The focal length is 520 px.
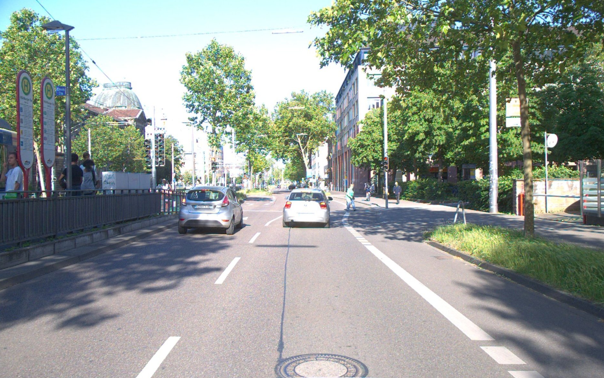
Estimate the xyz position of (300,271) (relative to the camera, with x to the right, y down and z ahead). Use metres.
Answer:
(-0.03, 1.42, 9.46)

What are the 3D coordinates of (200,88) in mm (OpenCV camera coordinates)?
(-7142, -6703, 36518)

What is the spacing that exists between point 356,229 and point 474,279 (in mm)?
10005

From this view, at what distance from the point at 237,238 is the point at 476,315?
31.6ft

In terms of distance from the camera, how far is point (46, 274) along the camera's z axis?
8.76 m

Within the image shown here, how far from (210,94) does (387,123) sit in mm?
24962

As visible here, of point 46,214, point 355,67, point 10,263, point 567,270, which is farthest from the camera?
point 355,67

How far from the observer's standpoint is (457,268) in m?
9.98

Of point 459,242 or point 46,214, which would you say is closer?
point 46,214

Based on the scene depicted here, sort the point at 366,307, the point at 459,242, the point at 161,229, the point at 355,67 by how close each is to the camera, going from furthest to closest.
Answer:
the point at 161,229 → the point at 459,242 → the point at 355,67 → the point at 366,307

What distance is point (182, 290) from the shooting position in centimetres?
763

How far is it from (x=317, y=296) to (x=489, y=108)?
23276mm

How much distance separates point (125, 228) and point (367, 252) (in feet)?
22.5

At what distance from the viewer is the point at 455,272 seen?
9.37 meters

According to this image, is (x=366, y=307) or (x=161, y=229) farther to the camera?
(x=161, y=229)

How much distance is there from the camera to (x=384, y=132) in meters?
55.7

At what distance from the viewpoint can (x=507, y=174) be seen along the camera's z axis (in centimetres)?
2890

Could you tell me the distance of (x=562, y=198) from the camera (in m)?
23.5

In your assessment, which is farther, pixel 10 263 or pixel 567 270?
pixel 10 263

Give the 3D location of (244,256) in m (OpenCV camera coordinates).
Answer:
(-1.24, 1.39, 11.24)

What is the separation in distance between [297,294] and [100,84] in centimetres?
3443

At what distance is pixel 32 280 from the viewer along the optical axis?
8.24 metres

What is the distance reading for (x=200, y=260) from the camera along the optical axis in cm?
1074
